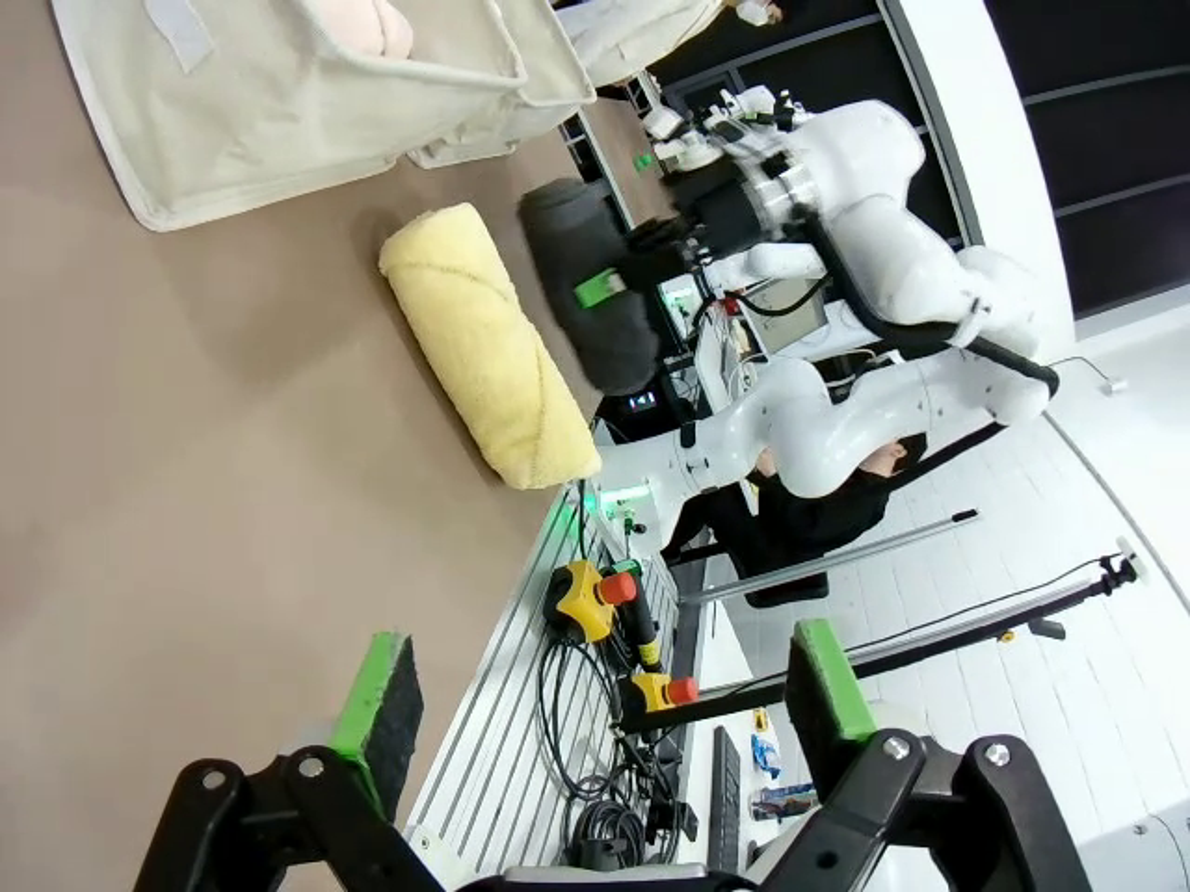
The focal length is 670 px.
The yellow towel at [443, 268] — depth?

approx. 42.9 cm

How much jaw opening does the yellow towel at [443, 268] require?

approx. 7.7 cm

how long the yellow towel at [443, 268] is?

approx. 21.1 cm

